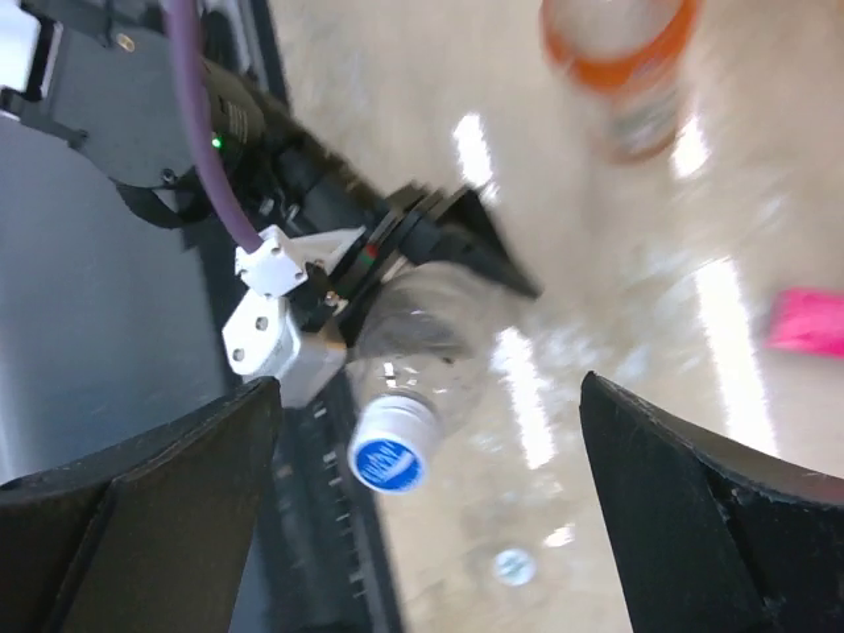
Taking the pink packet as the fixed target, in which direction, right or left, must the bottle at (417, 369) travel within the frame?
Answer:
right
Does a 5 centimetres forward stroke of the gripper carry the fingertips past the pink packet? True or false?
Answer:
false
